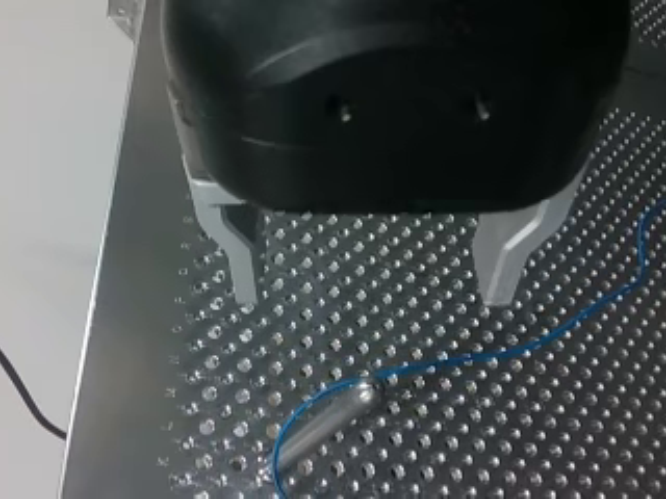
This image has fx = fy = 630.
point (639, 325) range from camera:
0.521 meters.
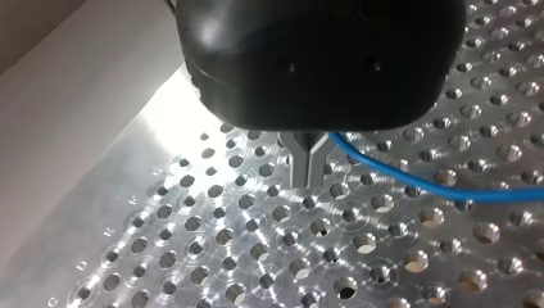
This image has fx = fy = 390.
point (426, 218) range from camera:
0.160 meters.
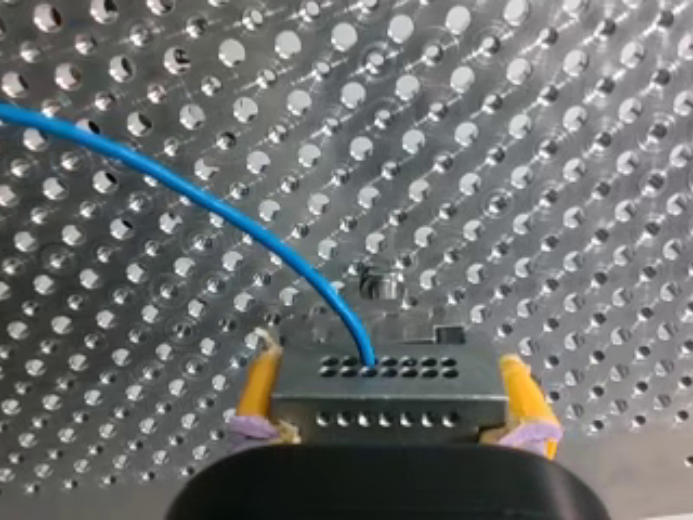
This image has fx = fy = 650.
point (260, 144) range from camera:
0.245 meters.
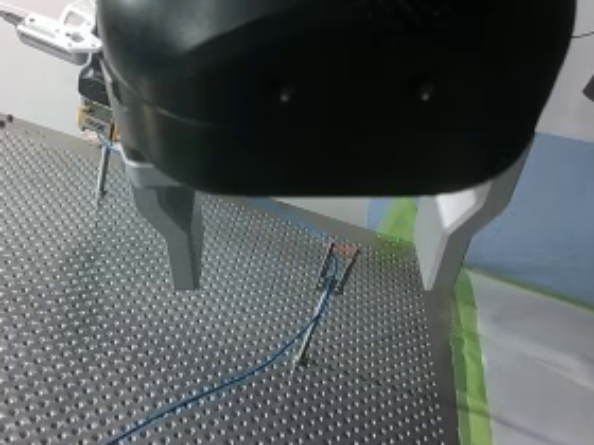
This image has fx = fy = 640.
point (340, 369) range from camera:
0.773 meters.
